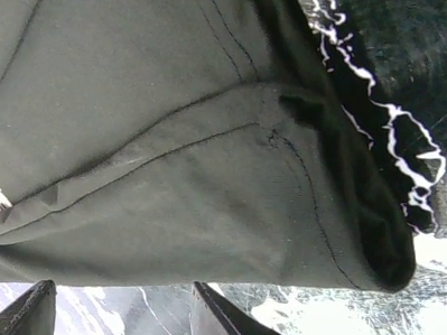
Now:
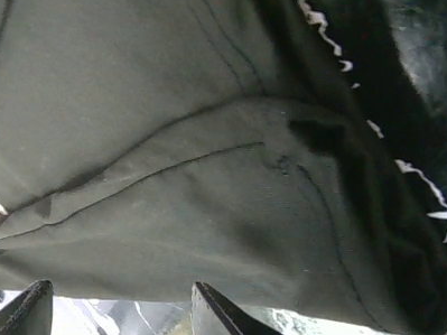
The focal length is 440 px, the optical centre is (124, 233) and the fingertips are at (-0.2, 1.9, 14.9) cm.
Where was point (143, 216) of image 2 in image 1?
[146, 198]
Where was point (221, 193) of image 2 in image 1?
[217, 173]
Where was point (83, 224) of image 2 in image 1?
[88, 209]
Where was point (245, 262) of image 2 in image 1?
[235, 238]
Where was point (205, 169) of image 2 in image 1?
[204, 151]
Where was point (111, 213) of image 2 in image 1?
[115, 196]
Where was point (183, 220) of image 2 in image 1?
[181, 200]
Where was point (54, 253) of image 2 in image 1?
[54, 242]
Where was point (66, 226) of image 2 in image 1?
[71, 212]
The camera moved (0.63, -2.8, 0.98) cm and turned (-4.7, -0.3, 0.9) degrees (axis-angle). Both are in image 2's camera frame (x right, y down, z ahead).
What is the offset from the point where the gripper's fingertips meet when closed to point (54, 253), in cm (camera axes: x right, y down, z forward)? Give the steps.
Same point in image 1: (54, 242)
Lens distortion: small
With the camera's turn undone = (54, 242) rotated by (4.7, 0.3, -0.9) degrees = (56, 207)
Shift in y = 207 - 253 = -46 px
Pixels from centre = 207 - 233 = -26 px
Depth = (focal length × move down - pixels from centre × move ahead) / shift = (440 × (-2.8) - (-26) × 0.98) / (-46) = (-1232 - (-25.48)) / (-46) = -1206.52 / (-46) = 26.2 cm
Right of the camera = (x - centre x) × depth / focal length = (54 - 124) × 26.2 / 440 = -4.2 cm
Down from the camera = (y - centre y) × depth / focal length = (253 - 233) × 26.2 / 440 = 1.2 cm
Offset = (right, down, depth) - fingertips = (-4.2, 1.2, 26.2) - (-0.2, 1.9, 14.9) = (-4.0, -0.7, 11.3) cm
Between the fingers? no
